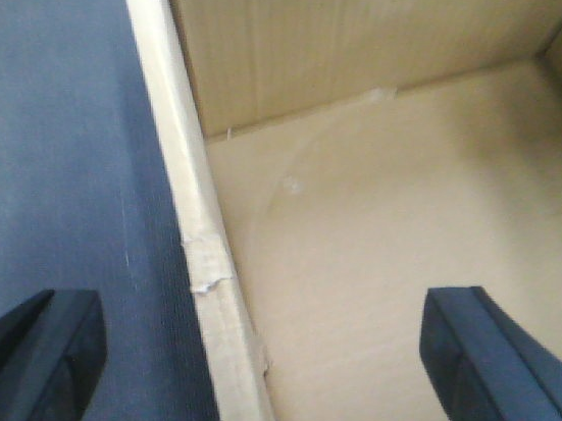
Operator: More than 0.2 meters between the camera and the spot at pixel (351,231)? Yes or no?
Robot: Yes.
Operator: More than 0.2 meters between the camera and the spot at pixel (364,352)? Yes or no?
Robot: Yes.
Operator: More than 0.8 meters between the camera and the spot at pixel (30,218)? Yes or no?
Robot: No.
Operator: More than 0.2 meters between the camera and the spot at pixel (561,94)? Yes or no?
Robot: Yes.
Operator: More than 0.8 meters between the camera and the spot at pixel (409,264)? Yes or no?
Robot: No.
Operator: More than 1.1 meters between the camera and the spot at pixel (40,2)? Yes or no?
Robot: No.
